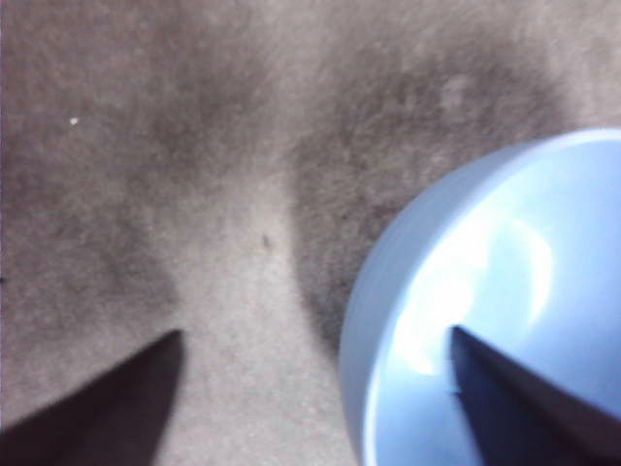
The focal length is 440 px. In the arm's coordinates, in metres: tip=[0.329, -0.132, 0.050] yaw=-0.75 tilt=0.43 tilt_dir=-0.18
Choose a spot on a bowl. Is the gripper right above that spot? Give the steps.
Bowl: pixel (504, 291)
Going straight down, the gripper lands at: (321, 339)
Error right in the image ≈ 0.080 m
Error up in the image ≈ 0.002 m
Image right, in the arm's axes = (cos(yaw), sin(yaw)) = (cos(-0.75), sin(-0.75)) = (0.732, -0.682)
Image up, in the arm's axes = (-sin(yaw), cos(yaw)) = (0.682, 0.732)
Move = error right × image right + error up × image up = 0.080 × (0.732, -0.682) + 0.002 × (0.682, 0.732) = (0.060, -0.053) m
Target = tip + move = (0.329, -0.132) + (0.060, -0.053) = (0.389, -0.185) m
Length of the move = √(0.060² + (-0.053)²) = 0.080 m
Lined up (within 0.02 m)? 0.080 ≥ 0.02, so no
